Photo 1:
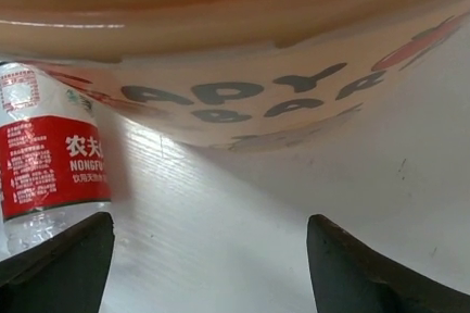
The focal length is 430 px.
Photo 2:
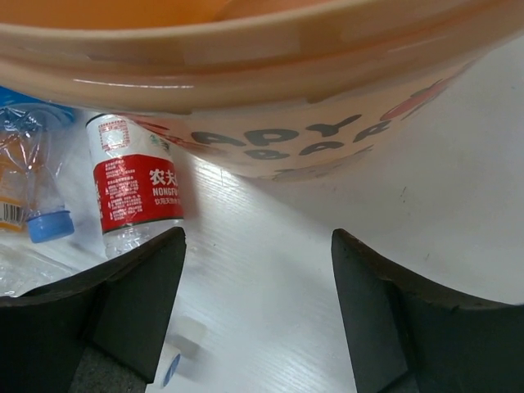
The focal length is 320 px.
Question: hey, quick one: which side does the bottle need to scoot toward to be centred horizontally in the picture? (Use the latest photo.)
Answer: Right

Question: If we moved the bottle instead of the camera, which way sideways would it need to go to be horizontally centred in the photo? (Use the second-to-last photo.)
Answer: Right

